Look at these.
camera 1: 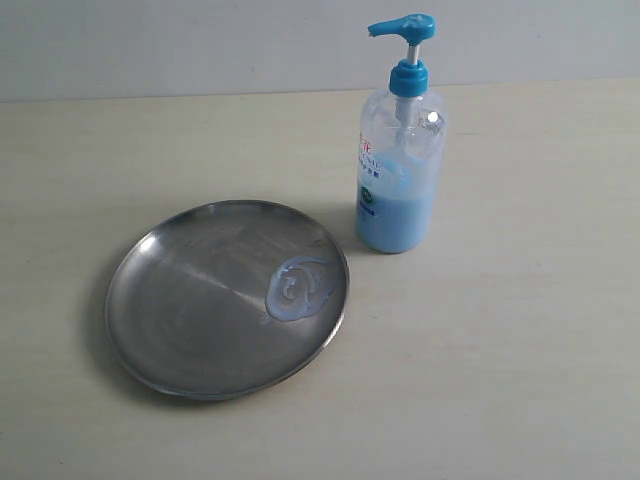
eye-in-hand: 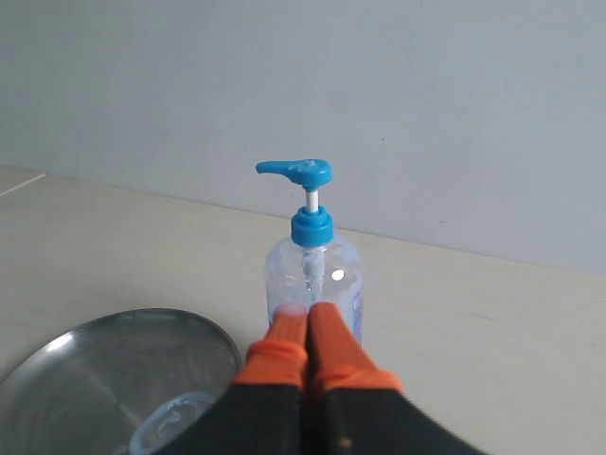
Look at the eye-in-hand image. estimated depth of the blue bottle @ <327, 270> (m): 0.360
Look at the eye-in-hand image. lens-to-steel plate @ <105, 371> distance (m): 0.508
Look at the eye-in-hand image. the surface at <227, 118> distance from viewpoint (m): 0.719
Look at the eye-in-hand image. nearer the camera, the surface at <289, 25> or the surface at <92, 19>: surface at <289, 25>
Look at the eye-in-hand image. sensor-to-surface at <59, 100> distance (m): 0.862
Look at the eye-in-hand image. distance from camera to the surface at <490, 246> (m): 0.638
